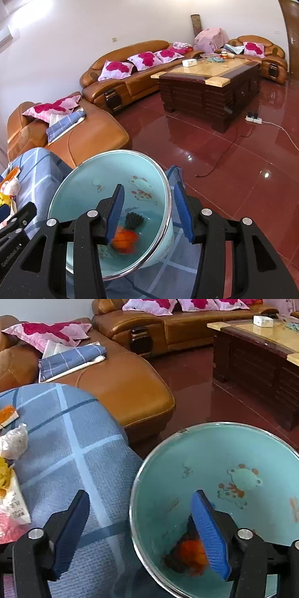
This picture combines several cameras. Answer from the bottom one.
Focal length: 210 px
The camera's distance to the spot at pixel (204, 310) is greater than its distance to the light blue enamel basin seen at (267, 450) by 158.7 cm.
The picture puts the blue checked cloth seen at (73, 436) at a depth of 25.9 cm.
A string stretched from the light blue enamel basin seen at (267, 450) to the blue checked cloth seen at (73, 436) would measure 26.2 cm.
